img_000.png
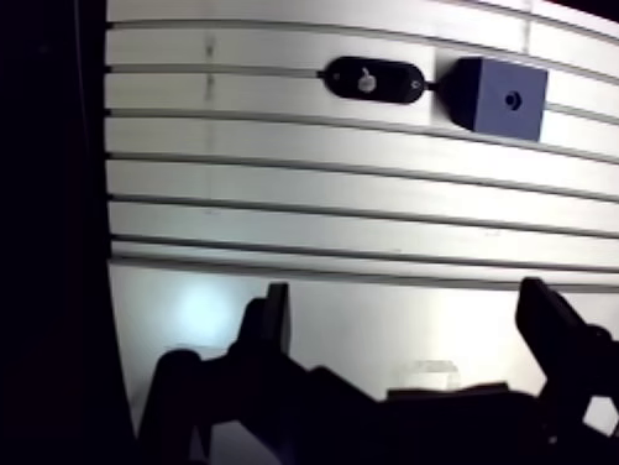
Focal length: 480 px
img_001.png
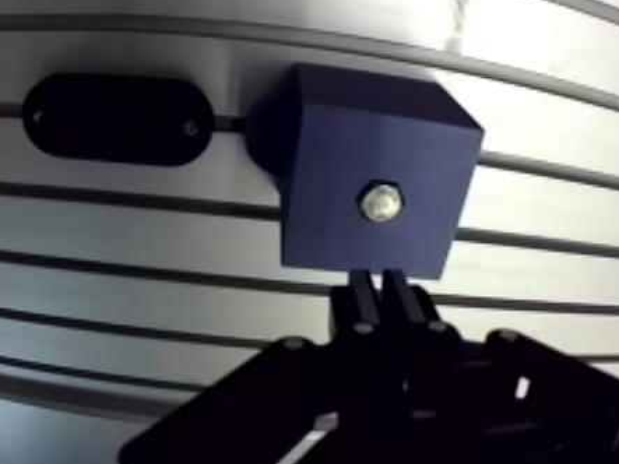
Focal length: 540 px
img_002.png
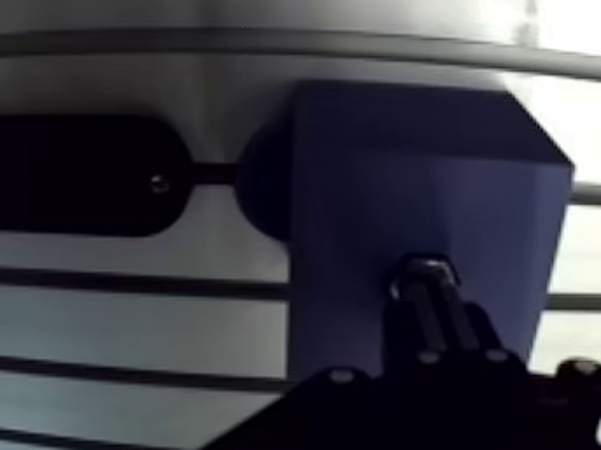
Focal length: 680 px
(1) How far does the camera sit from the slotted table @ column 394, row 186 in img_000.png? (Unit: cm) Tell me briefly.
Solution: That's 52.2 cm.
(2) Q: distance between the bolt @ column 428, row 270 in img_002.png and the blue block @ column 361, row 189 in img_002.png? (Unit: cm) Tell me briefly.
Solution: Looks like 2.8 cm.
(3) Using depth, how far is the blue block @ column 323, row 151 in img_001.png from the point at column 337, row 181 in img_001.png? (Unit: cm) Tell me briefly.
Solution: Somewhere around 1.4 cm.
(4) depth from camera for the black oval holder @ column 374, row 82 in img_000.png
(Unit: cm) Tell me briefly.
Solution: It's 43.3 cm away.
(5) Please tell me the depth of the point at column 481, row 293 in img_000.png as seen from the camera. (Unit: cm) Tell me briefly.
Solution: Depth: 55.9 cm.
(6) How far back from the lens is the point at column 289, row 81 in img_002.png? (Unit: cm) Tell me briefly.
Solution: It's about 23.0 cm away.
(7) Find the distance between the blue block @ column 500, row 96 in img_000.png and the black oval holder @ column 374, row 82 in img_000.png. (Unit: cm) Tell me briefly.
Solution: ~12.5 cm
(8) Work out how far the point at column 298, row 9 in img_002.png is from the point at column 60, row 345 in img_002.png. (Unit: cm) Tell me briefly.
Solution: ~18.0 cm
